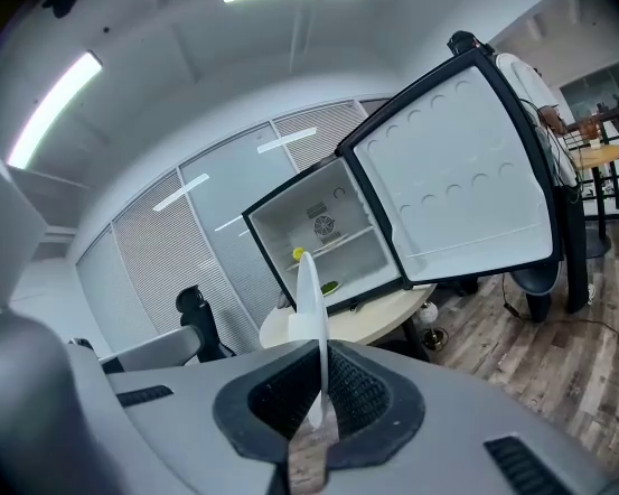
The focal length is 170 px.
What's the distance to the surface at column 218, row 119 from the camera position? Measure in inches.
Roughly 61.4 in from the viewpoint.
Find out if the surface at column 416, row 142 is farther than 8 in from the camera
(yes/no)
yes
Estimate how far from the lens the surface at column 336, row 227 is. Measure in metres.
0.715 m from the camera.
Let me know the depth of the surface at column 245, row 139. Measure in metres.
1.608 m, roughly.
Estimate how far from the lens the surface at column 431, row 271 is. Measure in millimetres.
Roughly 355 mm from the viewpoint.
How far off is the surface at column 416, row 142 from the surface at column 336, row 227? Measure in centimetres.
About 46.1 cm.
